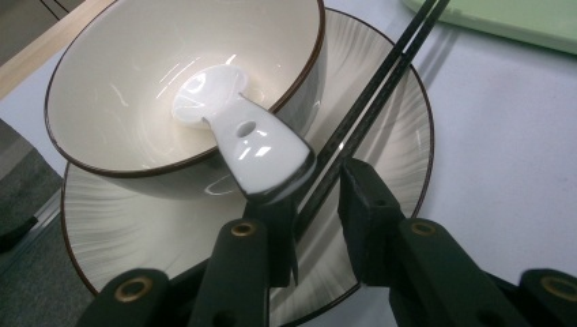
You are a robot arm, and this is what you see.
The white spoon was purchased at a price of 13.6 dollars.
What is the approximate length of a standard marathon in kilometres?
About 42 kilometres
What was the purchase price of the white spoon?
The white spoon was purchased for 13.6 dollars.
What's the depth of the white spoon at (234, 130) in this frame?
About 7.6 cm.
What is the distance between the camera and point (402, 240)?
About 6.6 cm.
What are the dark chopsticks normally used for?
Picking up and eating food
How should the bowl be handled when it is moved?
Gently, keeping it from being dropped
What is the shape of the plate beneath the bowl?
The plate is round.
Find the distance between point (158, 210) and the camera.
About 15.7 cm.
